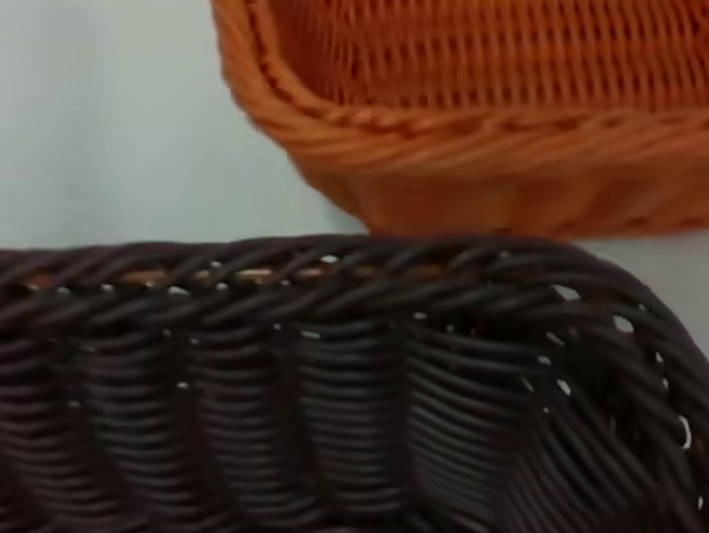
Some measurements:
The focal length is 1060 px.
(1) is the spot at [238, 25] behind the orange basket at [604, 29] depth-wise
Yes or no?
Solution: no
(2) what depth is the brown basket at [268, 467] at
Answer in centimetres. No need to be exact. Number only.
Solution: 24
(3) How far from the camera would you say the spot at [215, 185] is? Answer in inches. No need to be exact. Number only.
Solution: 12
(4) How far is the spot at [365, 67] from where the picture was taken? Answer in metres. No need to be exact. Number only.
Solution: 0.32
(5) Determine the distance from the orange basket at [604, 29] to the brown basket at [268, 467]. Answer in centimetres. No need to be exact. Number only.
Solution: 18
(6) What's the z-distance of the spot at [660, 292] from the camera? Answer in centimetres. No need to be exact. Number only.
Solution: 30
